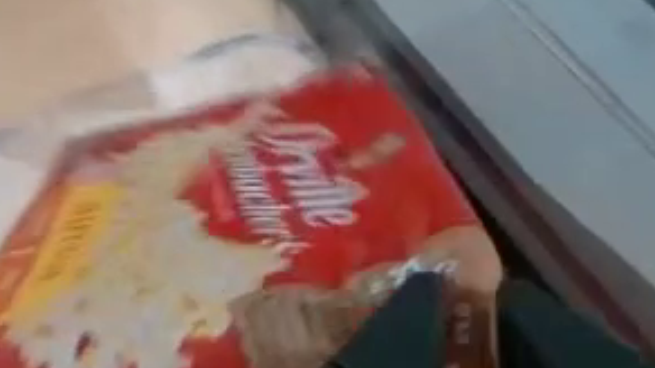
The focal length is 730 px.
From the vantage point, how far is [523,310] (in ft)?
0.289

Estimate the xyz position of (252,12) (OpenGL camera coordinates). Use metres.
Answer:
(-0.028, 0.065, -0.277)

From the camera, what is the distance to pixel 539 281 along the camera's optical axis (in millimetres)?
208

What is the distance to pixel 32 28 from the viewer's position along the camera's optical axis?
0.269 m

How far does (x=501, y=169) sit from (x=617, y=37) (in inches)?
55.97

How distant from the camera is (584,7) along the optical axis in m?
1.537

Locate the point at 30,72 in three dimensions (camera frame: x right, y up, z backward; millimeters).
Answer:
(-102, 38, -258)

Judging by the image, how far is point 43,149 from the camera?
240 millimetres

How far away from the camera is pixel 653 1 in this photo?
1566mm

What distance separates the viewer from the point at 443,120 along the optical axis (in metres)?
0.238

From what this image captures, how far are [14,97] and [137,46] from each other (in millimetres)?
45

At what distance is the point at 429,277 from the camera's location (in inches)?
4.06

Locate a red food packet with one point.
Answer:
(187,254)
